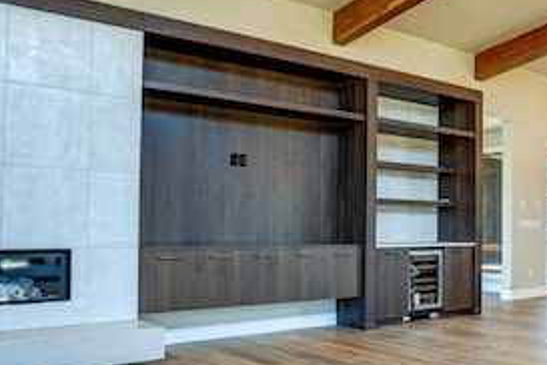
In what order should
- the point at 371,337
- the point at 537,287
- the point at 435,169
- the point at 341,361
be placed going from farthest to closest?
the point at 537,287 → the point at 435,169 → the point at 371,337 → the point at 341,361

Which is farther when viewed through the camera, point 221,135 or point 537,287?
point 537,287

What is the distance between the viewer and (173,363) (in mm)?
4919

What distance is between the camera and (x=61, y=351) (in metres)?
4.45

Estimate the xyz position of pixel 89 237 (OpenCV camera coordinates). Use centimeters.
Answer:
(-137, 43, 496)

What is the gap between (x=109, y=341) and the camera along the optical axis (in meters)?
4.58

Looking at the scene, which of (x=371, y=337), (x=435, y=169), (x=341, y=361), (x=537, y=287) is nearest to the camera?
(x=341, y=361)

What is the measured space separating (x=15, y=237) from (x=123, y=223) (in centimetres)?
76

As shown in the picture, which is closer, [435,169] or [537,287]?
[435,169]

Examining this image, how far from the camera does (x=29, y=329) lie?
4.68 meters

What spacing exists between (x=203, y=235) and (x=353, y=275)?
62.5 inches

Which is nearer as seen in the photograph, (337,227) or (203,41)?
(203,41)

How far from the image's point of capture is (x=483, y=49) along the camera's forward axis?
7.81 m

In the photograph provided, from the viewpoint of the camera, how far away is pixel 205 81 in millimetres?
6024

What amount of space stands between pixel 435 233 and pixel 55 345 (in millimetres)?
4797

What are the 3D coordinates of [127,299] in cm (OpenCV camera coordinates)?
(-112, 94, 506)

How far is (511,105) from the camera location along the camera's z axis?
8604 millimetres

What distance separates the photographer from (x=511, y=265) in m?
8.55

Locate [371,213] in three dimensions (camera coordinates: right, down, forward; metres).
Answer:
(1.05, 0.33, 6.35)

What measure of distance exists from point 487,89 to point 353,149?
2.93 meters

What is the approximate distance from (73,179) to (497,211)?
24.0ft

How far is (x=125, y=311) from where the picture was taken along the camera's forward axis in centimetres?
504

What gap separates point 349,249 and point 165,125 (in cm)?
217
